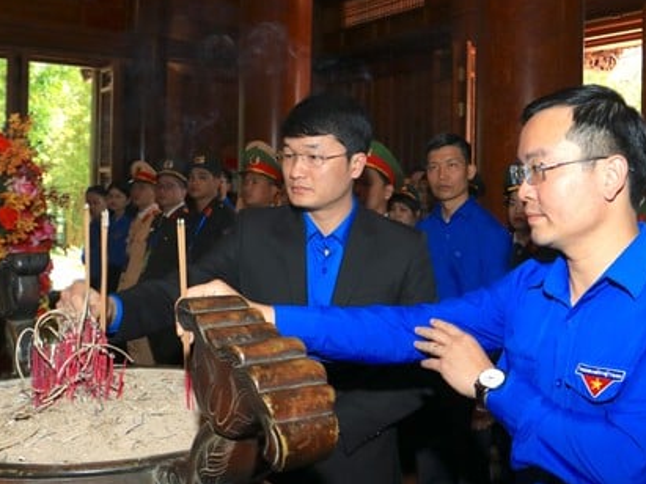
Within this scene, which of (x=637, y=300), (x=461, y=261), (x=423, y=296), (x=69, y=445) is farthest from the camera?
(x=461, y=261)

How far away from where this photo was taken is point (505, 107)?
2.84m

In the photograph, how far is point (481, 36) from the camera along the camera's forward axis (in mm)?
3005

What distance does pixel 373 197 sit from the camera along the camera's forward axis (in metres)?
3.69

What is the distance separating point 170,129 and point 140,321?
7973 millimetres

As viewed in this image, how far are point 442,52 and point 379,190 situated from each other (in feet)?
17.8

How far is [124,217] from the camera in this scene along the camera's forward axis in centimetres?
669

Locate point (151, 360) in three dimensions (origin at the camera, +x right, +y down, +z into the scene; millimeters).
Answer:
(-817, 568, 4051)

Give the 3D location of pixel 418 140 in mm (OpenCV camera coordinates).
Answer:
(1093, -1157, 9296)

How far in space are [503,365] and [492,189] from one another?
5.66 feet

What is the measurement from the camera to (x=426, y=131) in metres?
9.13

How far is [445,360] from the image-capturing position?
50.8 inches

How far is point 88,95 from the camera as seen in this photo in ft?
31.1

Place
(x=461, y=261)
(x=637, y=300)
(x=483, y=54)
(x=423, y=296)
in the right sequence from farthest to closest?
(x=461, y=261)
(x=483, y=54)
(x=423, y=296)
(x=637, y=300)

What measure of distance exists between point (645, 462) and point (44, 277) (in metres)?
2.73

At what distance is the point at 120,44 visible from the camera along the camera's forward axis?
9.17m

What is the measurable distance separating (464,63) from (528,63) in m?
4.80

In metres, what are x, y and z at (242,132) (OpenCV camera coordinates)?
(-0.53, -0.72, 5.48)

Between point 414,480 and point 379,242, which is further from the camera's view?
point 414,480

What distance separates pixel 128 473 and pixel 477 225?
2.39 meters

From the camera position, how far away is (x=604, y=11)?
752 cm

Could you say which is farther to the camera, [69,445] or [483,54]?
[483,54]

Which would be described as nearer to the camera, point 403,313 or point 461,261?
point 403,313
